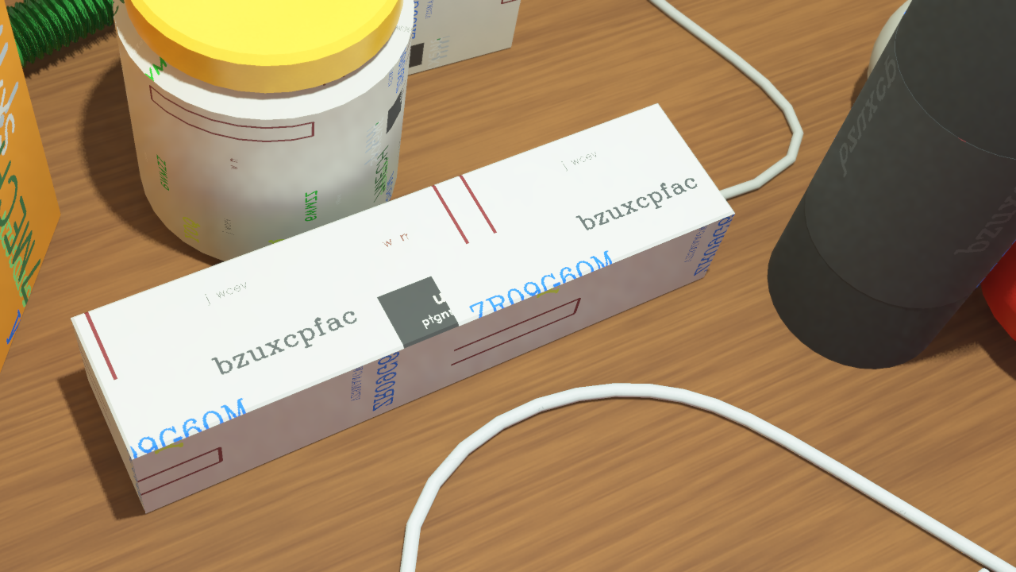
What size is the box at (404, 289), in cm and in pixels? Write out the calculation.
True size ≈ 19.2 cm
Endpoints: (104, 417), (700, 164)
Size in pixels = √((700 - 104)² + (417 - 164)²) = 647 px
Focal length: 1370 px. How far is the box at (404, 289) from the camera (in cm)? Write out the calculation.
Depth = focal length × true size / size in pixels = 1370 × 19.2 / 647 = 40.7 cm
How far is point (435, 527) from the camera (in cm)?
39.7
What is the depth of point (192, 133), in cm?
37.4
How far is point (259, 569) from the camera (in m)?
0.384
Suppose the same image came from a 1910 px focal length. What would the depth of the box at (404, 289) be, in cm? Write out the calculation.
Depth = focal length × true size / size in pixels = 1910 × 19.2 / 647 = 56.7 cm
